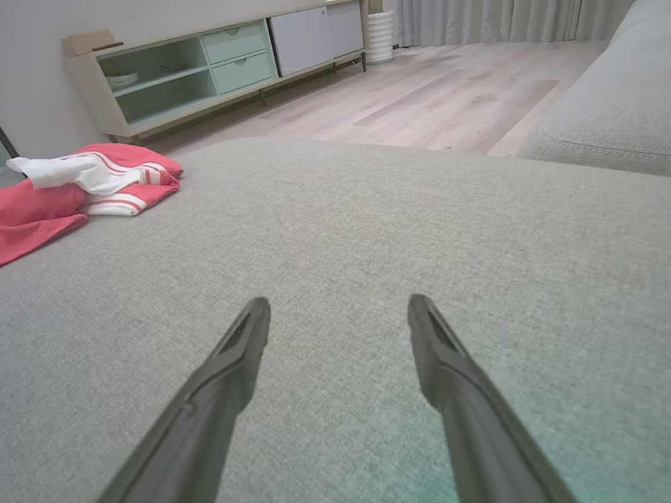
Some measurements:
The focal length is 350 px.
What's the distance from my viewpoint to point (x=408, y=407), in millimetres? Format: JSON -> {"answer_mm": 121}
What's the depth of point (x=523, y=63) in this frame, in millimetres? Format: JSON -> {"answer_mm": 2270}
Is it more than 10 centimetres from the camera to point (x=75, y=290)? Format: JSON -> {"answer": true}
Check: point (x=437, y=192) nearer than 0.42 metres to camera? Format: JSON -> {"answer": true}
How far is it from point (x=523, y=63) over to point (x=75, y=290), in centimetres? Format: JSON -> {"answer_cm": 274.9}
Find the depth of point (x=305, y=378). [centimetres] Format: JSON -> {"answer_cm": 13.9}
